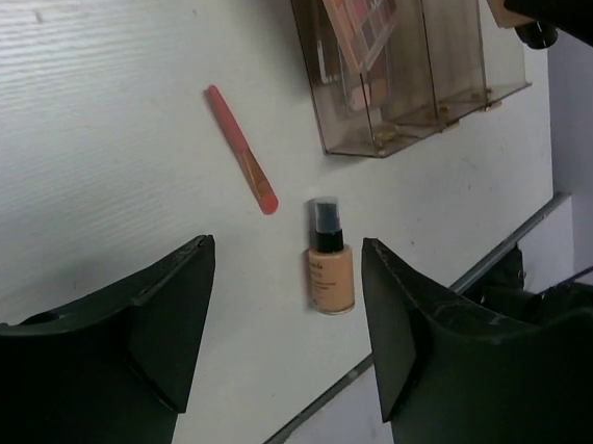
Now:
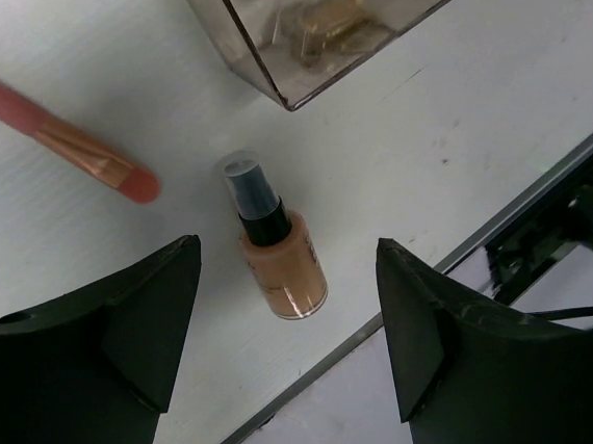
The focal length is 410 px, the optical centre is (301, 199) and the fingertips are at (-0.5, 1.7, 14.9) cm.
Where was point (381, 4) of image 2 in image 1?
[406, 130]
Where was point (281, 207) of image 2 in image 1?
[341, 232]
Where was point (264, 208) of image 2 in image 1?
[333, 227]
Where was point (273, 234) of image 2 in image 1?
[333, 246]
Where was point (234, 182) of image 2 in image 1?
[319, 207]
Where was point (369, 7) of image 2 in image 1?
[402, 130]
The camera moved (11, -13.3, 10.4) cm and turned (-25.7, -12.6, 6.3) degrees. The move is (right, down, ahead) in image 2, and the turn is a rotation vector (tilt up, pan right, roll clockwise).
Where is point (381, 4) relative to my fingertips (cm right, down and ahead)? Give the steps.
Match in image 1: (406, 130)
Lens distortion: small
With the camera's turn undone = (406, 130) rotated by (25.7, 12.6, -6.3) degrees = (525, -134)
Disparity in x = 525 - 381 = 144 px
Pixels from centre = 525 - 301 = 224 px
Depth = (focal length · move right - pixels from centre · move ahead) / disparity = (410 · 11 - 224 · 10.4) / 144 = (4510 - 2329.6) / 144 = 2180.4 / 144 = 15.1 cm
Right of the camera = (x - centre x) · depth / focal length = (381 - 301) · 15.1 / 410 = 2.9 cm
Down from the camera = (y - centre y) · depth / focal length = (4 - 199) · 15.1 / 410 = -7.2 cm
Offset = (right, down, depth) - fingertips = (2.9, -7.2, 15.1) - (-0.5, 1.7, 14.9) = (3.4, -8.9, 0.2) cm
Between the fingers? no
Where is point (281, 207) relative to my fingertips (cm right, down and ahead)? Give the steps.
Match in image 1: (341, 232)
Lens distortion: small
With the camera's turn undone = (341, 232) rotated by (25.7, 12.6, -6.3) degrees = (436, 26)
Disparity in y = 26 - 207 = -181 px
Pixels from centre = 26 - 199 = -173 px
Depth = (focal length · move down - pixels from centre · move ahead) / disparity = (410 · (-13.3) - (-173) · 10.4) / (-181) = (-5453 - (-1799.2)) / (-181) = -3653.8 / (-181) = 20.2 cm
Right of the camera = (x - centre x) · depth / focal length = (281 - 301) · 20.2 / 410 = -1.0 cm
Down from the camera = (y - centre y) · depth / focal length = (207 - 199) · 20.2 / 410 = 0.4 cm
Offset = (right, down, depth) - fingertips = (-1.0, 0.4, 20.2) - (-0.5, 1.7, 14.9) = (-0.5, -1.3, 5.3) cm
Between the fingers? no
